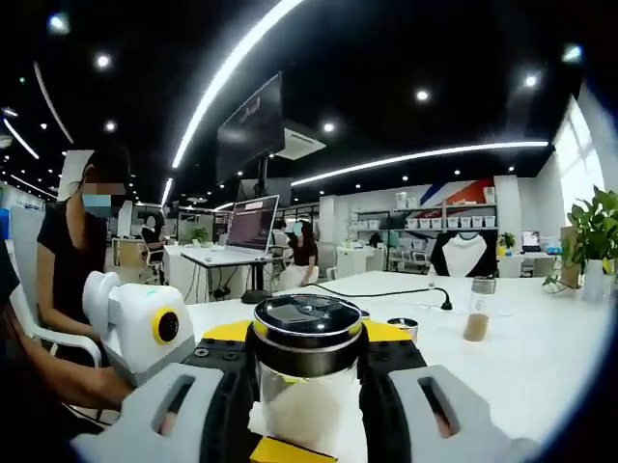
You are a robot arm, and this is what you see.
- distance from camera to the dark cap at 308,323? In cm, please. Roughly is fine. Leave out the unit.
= 9
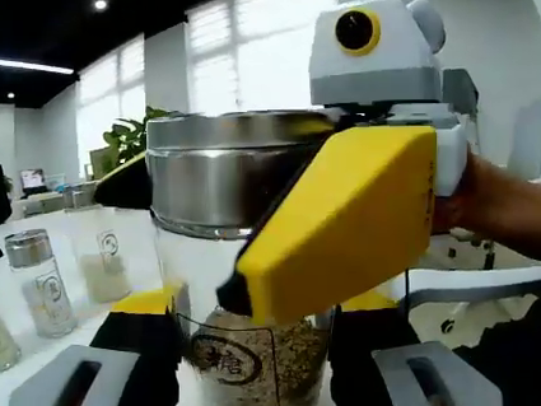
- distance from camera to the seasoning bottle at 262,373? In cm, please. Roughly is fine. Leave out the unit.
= 8
